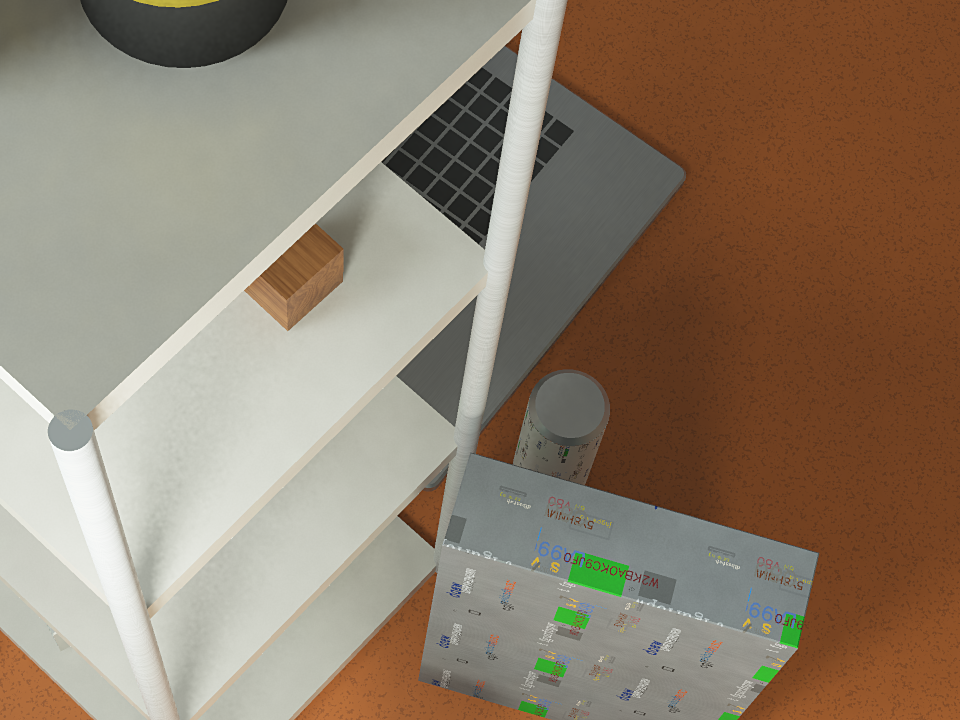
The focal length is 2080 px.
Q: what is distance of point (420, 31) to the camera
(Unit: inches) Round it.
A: 29 inches
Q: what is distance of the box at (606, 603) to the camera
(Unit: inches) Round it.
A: 44 inches
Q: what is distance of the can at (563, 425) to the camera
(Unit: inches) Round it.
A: 52 inches
